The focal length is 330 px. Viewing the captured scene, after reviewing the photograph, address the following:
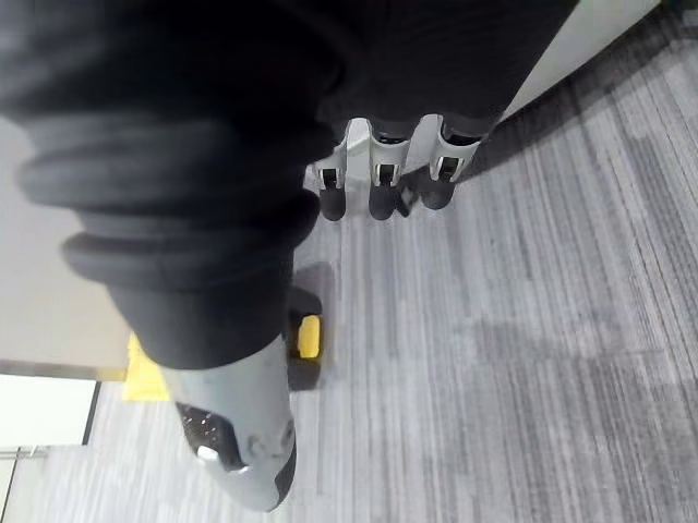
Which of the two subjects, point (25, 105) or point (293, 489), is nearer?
point (25, 105)

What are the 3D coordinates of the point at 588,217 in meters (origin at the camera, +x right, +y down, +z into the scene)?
(0.437, -0.099, 0.589)

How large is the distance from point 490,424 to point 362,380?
326 mm

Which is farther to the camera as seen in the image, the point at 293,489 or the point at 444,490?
the point at 293,489

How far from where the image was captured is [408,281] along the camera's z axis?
0.835 m

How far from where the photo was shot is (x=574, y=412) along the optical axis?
0.519m

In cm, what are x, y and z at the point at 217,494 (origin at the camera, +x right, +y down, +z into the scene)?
(-43.2, 77.0, 114.5)

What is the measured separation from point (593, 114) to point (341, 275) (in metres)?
0.696

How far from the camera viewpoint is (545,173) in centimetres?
66.5

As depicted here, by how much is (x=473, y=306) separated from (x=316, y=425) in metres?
0.541

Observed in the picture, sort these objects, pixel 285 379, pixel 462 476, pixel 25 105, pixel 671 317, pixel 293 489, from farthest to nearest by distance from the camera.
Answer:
pixel 293 489 → pixel 462 476 → pixel 671 317 → pixel 285 379 → pixel 25 105

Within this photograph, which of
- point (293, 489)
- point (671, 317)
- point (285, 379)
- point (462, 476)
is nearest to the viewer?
point (285, 379)

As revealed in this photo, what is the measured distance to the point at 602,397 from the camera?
50.0cm

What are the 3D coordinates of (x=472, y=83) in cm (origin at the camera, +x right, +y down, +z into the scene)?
(3.4, -5.0, 8.7)

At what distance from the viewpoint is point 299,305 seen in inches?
43.84

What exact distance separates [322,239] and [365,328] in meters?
0.410

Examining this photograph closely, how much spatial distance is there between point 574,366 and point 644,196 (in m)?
0.300

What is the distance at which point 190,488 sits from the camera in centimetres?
128.2

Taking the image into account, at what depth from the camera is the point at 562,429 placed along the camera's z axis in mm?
523

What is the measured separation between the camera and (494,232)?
2.319ft

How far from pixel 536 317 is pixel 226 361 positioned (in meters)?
0.659

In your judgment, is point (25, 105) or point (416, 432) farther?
point (416, 432)

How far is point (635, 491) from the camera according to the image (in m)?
0.440
